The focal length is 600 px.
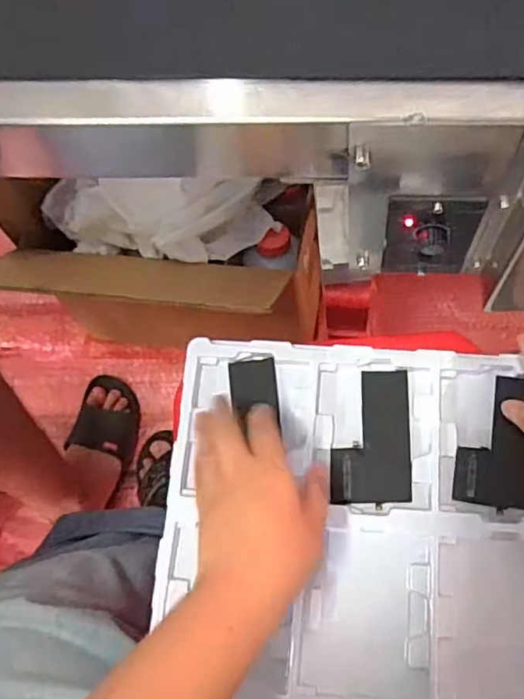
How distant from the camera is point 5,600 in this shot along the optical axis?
47.0 centimetres

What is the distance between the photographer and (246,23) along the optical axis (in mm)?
377

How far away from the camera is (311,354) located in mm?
507

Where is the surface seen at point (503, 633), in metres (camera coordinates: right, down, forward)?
(0.183, 0.215, 0.431)

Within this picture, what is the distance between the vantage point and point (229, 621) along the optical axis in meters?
0.317

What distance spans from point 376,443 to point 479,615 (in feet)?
0.501

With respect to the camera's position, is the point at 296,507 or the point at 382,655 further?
the point at 382,655

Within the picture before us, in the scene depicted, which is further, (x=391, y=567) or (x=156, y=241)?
(x=156, y=241)

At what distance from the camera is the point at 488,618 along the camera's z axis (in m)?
0.438

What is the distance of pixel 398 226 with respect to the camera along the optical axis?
375 mm

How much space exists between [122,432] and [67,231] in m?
0.358

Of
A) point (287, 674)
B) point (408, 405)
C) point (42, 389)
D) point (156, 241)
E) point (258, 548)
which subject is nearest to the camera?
point (258, 548)

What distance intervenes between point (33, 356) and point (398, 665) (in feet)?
2.726

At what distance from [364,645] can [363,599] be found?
1.25 inches

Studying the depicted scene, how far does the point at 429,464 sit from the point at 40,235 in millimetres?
615

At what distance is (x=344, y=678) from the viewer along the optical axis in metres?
0.433

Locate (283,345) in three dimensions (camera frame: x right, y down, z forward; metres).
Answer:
(0.020, -0.003, 0.510)

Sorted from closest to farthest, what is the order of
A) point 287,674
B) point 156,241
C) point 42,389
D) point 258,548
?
point 258,548, point 287,674, point 156,241, point 42,389

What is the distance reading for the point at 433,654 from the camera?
16.82 inches

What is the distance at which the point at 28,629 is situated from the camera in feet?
1.497

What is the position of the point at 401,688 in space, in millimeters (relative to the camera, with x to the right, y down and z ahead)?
(103, 247, 425)

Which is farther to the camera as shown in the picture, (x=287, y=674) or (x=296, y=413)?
(x=296, y=413)

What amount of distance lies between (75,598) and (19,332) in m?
0.614
